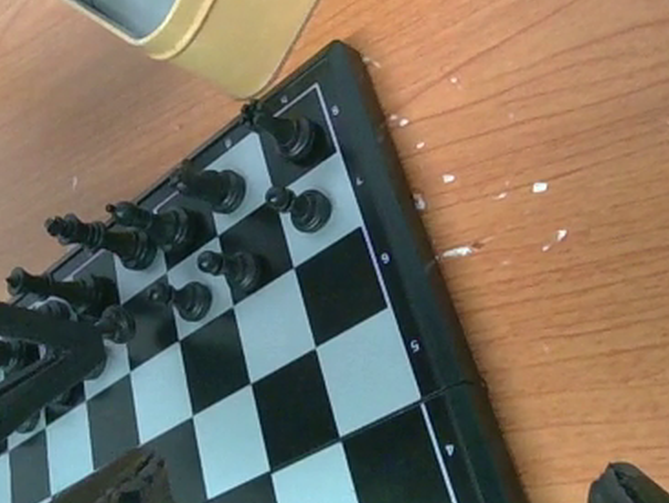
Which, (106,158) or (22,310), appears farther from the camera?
(106,158)

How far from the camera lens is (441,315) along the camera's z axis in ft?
0.723

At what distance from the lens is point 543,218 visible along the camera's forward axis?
0.725ft

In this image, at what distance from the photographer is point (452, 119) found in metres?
0.251

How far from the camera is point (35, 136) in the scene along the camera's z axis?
43.7 centimetres

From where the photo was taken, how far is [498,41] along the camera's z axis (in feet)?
0.808

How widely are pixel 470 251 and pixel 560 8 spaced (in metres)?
0.087

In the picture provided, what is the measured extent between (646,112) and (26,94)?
1.263 ft

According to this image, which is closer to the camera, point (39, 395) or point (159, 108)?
point (39, 395)

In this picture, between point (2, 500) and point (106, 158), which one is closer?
point (2, 500)

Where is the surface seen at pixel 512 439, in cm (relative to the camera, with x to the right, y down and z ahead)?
(5.3, 5.6, 21.2)

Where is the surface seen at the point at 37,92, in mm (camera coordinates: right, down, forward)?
(-183, -98, 450)

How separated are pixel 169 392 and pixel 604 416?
6.57 inches

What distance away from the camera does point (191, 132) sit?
34.3 cm

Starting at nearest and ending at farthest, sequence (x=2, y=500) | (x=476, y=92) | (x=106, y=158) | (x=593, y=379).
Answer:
1. (x=593, y=379)
2. (x=476, y=92)
3. (x=2, y=500)
4. (x=106, y=158)

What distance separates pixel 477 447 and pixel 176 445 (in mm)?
127

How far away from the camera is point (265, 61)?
0.307 metres

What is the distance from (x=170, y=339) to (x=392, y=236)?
10.9 centimetres

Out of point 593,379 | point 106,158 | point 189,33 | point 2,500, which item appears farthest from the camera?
point 106,158

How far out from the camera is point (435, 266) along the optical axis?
0.235 meters

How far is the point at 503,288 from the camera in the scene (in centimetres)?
22.4

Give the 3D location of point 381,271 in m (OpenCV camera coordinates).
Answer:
(0.016, 0.007, 0.236)

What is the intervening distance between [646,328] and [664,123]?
2.38 inches
